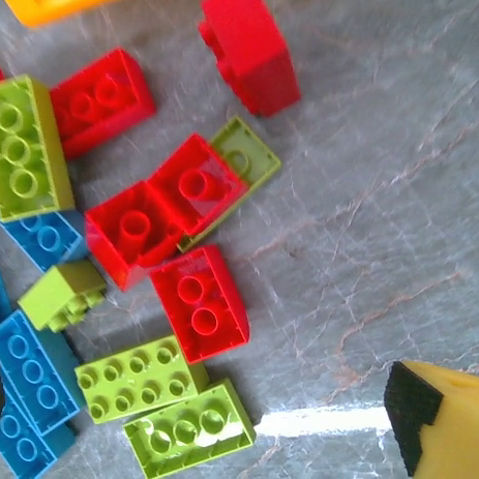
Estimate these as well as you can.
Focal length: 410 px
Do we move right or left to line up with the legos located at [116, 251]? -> left
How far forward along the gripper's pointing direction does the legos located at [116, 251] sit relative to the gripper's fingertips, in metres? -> 0.080 m
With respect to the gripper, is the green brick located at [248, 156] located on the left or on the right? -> right
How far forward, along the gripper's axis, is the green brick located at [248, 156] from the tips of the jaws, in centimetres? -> 11.8 cm
